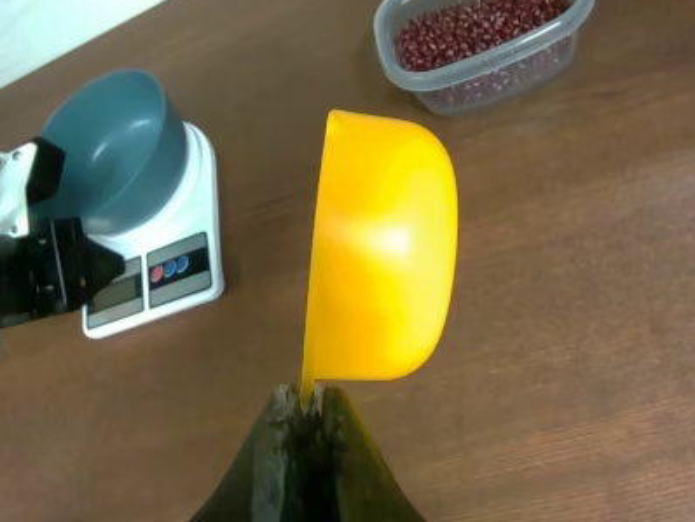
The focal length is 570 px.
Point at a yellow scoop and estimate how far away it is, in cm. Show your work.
Position in the image: (385, 222)
Endpoints: (372, 380), (395, 119)
Apparent size = √((395 − 372)² + (380 − 119)²) = 262 px
True size ≈ 4.7 cm
Depth = focal length × true size / apparent size = 570 × 4.7 / 262 = 10.2 cm
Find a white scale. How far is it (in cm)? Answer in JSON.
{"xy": [172, 280], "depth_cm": 51.5}
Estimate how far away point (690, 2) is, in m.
0.44
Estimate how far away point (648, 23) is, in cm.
45.2
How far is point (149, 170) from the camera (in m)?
0.48
